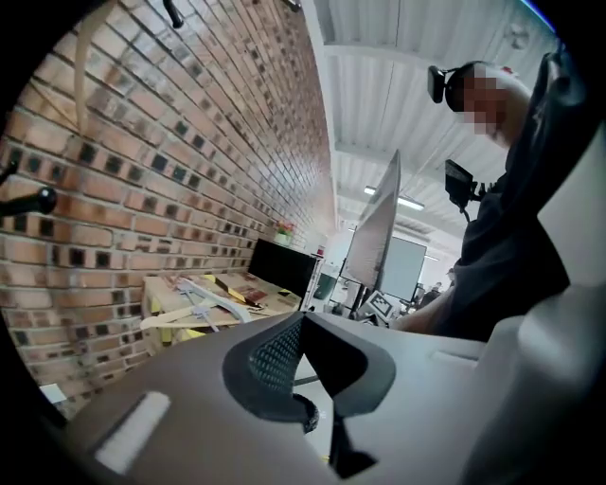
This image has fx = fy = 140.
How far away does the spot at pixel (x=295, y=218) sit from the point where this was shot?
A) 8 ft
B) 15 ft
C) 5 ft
C)
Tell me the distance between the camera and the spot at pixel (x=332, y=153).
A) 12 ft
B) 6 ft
B)
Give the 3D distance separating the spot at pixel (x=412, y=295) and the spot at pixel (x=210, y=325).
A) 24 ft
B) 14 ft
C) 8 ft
C)
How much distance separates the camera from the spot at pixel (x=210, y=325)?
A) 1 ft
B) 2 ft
A)
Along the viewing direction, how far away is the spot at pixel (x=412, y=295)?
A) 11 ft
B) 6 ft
B)
